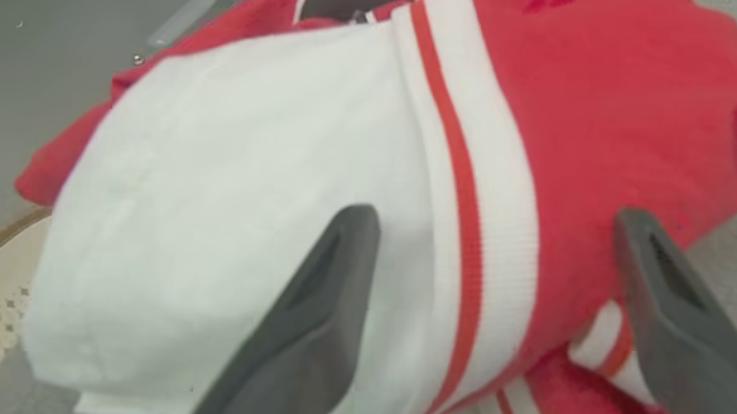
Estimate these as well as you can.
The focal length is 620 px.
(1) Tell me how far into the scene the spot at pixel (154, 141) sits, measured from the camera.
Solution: 145 millimeters
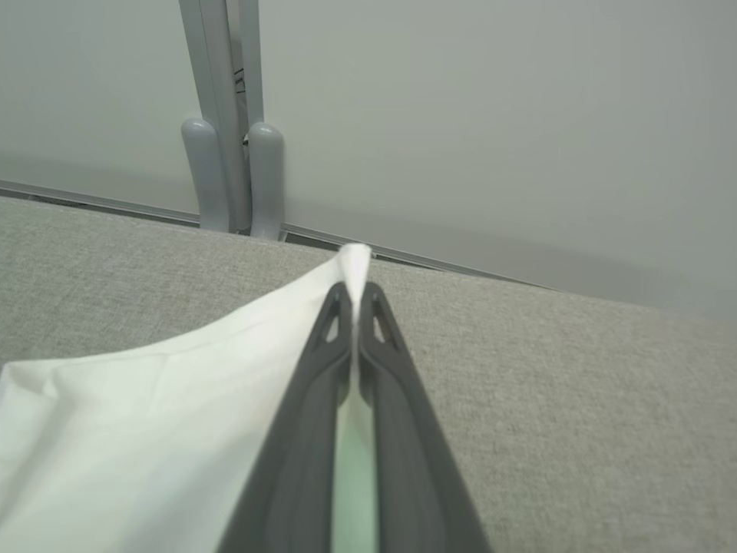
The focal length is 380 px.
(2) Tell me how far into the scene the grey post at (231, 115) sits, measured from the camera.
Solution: 396 millimeters
